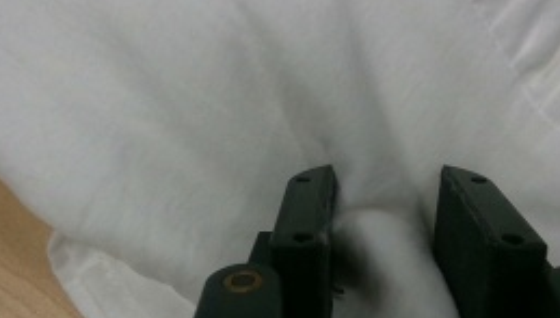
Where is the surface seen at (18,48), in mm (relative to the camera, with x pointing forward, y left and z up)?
(151, 76, 32)

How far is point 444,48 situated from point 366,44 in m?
0.02

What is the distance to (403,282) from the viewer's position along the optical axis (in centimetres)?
8.5

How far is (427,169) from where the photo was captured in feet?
0.37

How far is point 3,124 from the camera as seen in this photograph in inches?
5.45

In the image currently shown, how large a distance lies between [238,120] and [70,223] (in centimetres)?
5.0

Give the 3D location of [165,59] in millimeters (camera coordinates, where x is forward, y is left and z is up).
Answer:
(137, 31, 27)

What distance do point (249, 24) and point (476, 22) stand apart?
6.1 centimetres

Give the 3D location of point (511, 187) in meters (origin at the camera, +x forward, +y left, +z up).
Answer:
(0.110, -0.057, -0.007)

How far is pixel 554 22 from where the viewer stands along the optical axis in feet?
0.39

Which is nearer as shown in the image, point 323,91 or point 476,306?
point 476,306

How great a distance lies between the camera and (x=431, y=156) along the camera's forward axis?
0.11 m

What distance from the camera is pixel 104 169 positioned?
5.05 inches

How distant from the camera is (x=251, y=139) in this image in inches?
5.01

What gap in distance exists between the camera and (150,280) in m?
0.13

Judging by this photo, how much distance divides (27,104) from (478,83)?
0.404 feet

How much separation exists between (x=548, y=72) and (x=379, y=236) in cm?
6.7

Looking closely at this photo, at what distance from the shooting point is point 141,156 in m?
0.13

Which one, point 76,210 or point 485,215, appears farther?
point 76,210

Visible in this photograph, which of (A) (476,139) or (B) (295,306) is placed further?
(A) (476,139)
